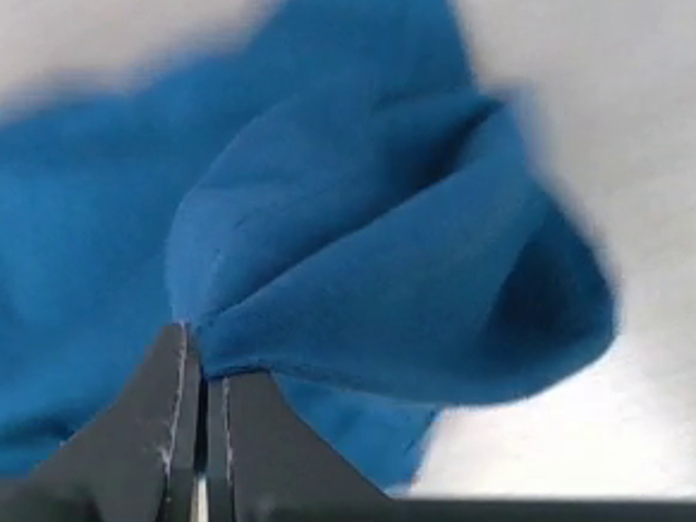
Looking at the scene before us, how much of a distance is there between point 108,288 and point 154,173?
5.1cm

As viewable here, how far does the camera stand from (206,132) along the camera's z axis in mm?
368

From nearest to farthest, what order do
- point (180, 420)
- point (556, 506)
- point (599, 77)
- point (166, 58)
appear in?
point (556, 506) < point (180, 420) < point (599, 77) < point (166, 58)

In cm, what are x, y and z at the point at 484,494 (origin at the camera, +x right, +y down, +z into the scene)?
(5.1, 9.0, 37.3)

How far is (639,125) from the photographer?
0.342 meters

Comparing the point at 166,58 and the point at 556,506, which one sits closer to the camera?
the point at 556,506

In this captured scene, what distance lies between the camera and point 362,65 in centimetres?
35.1

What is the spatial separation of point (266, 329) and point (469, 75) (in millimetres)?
229

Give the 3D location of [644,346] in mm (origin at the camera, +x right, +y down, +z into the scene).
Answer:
(104, 30, 351)

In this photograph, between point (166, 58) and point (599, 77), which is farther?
point (166, 58)

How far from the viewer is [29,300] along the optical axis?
0.383m

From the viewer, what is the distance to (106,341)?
367mm

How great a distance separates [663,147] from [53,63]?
252 millimetres

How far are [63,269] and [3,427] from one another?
2.86 inches

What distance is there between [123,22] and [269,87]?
0.081 m

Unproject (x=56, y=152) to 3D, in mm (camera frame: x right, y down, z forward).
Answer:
(-125, -47, 388)

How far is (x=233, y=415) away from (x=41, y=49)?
34.4cm

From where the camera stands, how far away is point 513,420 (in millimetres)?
367

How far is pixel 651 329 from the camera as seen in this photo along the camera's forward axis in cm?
35.0

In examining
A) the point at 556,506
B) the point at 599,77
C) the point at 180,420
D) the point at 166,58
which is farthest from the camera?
the point at 166,58

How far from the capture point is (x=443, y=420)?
0.375 metres

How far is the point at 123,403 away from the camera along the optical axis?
0.105 m
